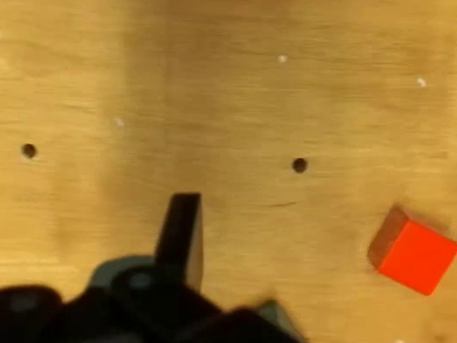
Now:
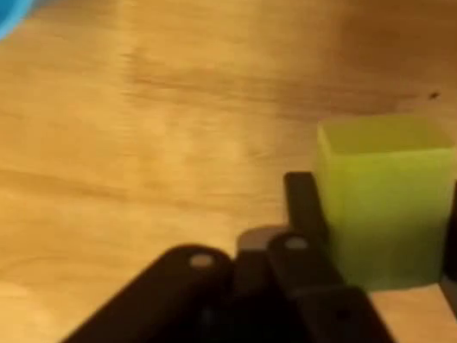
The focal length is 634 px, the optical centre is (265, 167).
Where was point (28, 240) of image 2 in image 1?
out of view
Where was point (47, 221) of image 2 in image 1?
out of view
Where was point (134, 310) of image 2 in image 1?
on the gripper
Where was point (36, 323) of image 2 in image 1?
out of view
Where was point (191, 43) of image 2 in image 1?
out of view
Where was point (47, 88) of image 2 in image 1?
out of view
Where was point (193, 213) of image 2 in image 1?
out of view
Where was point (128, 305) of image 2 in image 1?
on the gripper
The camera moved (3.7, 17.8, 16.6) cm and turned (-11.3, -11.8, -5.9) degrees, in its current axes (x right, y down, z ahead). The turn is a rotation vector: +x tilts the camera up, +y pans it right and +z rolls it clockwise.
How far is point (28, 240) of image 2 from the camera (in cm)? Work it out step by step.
Match in image 1: out of view, so can't triangulate
Estimated depth ≈ 34.9 cm
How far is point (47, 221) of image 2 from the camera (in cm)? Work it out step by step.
Match in image 1: out of view, so can't triangulate
Estimated depth ≈ 34.2 cm
